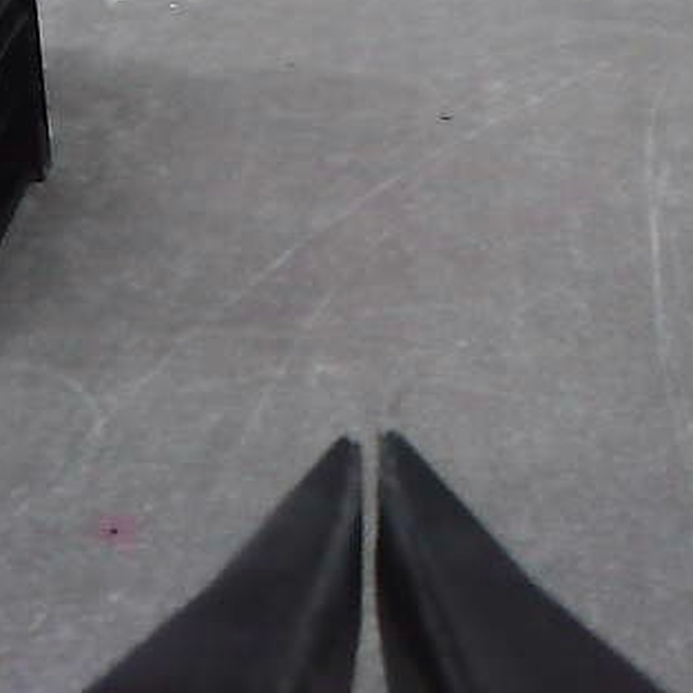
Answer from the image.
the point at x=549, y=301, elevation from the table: 0.0 centimeters
